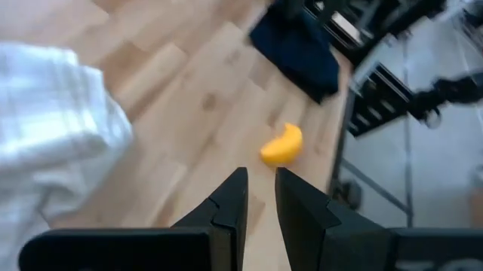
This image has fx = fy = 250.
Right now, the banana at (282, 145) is 11.0 inches from the gripper tips.
